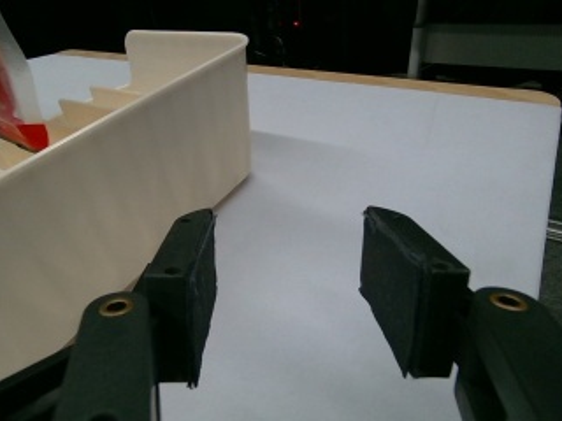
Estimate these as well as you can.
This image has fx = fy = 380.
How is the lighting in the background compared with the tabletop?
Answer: The background is very dark, while the tabletop is much brighter.
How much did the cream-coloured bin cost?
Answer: The photo doesn't show what the bin cost, so I can't tell.
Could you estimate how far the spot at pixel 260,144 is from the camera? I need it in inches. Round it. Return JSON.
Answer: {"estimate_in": 12}
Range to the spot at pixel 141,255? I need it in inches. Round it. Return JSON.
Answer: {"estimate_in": 8}
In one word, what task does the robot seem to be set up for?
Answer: Grasping
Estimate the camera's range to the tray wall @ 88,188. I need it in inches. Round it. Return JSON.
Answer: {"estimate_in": 6}
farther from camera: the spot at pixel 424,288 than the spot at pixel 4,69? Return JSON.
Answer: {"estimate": false}
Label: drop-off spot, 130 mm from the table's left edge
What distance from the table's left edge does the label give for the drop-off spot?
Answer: 130 mm
